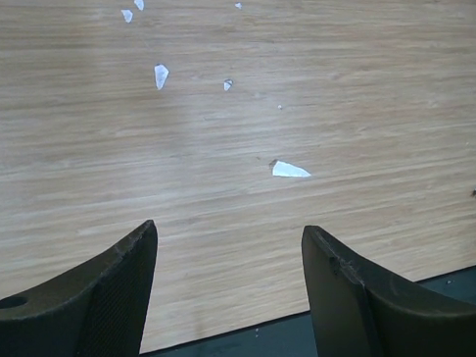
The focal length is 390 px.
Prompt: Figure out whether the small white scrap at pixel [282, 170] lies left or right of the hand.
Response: right

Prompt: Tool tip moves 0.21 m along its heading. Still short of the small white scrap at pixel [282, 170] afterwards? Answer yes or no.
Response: No.

